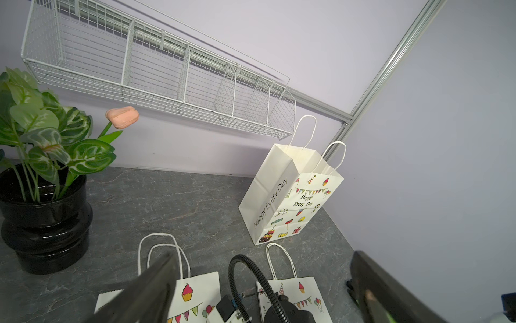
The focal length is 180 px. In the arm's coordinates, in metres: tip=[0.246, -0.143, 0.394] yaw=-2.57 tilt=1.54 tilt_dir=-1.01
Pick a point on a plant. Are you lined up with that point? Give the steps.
Plant: at (47, 129)
Going straight down, the gripper lands: below the picture
Offset right in the picture ~ -0.239 m
Offset up in the picture ~ 0.149 m
Picture right, in the arm's axes = (cos(yaw), sin(yaw)) = (cos(-2.57), sin(-2.57)) = (-0.841, -0.541)
Picture up, in the arm's axes = (-sin(yaw), cos(yaw)) = (0.541, -0.841)
Move = offset right * picture right + offset up * picture up = -0.239 * (-0.841, -0.541) + 0.149 * (0.541, -0.841) = (0.282, 0.004) m
Goal = tip + move = (0.246, -0.143) + (0.282, 0.004) = (0.528, -0.139) m
Distance to move = sqrt(0.282**2 + 0.004**2) = 0.282 m
Lined up (within 0.02 m)? 0.282 >= 0.02, so no
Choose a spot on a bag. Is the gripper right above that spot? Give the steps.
Bag: at (197, 291)
Going straight down, the gripper lands: below the picture
Offset right in the picture ~ 0.017 m
Offset up in the picture ~ 0.143 m
Picture right, in the arm's axes = (cos(yaw), sin(yaw)) = (cos(-2.57), sin(-2.57)) = (-0.841, -0.541)
Picture up, in the arm's axes = (-sin(yaw), cos(yaw)) = (0.541, -0.841)
Move = offset right * picture right + offset up * picture up = 0.017 * (-0.841, -0.541) + 0.143 * (0.541, -0.841) = (0.063, -0.129) m
Goal = tip + move = (0.246, -0.143) + (0.063, -0.129) = (0.309, -0.272) m
Distance to move = sqrt(0.063**2 + (-0.129)**2) = 0.144 m
Lined up (within 0.02 m)? 0.144 >= 0.02, so no
